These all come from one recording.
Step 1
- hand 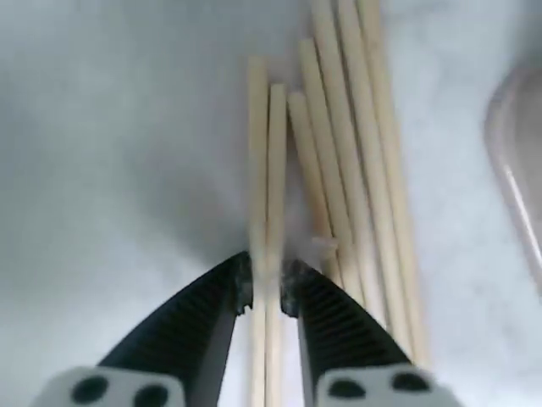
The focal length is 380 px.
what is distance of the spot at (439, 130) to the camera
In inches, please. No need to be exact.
5in
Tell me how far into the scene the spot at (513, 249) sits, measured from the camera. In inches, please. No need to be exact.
5in
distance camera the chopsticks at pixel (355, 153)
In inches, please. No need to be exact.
5in
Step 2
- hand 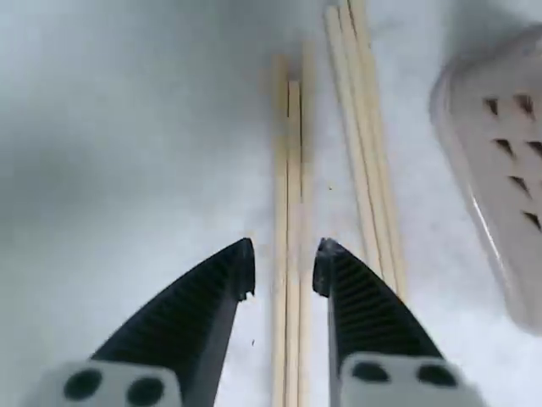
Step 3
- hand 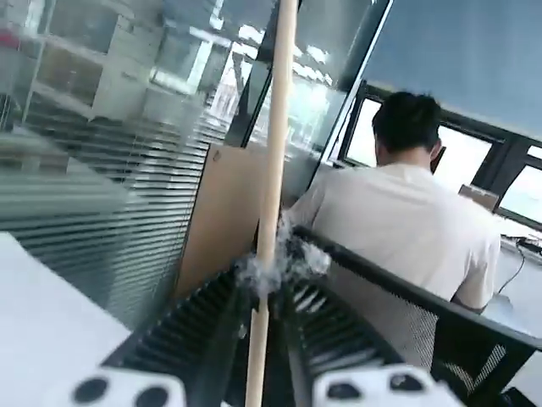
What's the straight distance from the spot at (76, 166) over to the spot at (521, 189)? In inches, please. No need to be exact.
88in
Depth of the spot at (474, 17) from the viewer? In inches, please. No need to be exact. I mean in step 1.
4in
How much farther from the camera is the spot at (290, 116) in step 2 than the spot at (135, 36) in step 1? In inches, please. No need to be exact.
2in
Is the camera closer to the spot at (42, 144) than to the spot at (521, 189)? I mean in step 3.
yep
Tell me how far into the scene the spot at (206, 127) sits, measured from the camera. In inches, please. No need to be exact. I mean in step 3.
50in
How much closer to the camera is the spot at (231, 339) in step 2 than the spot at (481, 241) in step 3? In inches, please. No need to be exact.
26in
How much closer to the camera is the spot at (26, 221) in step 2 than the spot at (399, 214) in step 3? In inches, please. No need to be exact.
28in
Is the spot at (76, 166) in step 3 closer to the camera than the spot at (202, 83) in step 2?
nope
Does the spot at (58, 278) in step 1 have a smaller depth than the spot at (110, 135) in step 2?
yep
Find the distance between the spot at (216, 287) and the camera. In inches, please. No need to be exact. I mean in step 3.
4in
